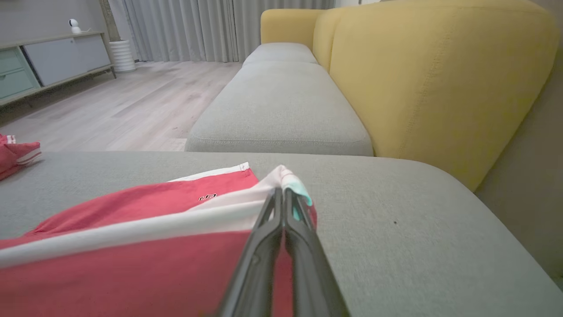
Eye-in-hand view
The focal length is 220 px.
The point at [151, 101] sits 6 ft from the camera.
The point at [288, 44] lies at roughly 7 ft from the camera.
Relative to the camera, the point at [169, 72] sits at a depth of 9 ft.
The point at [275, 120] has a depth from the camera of 2 ft.
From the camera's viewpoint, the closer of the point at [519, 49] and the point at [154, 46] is the point at [519, 49].
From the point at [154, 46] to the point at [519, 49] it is 14 ft.
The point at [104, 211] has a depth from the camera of 1 ft.
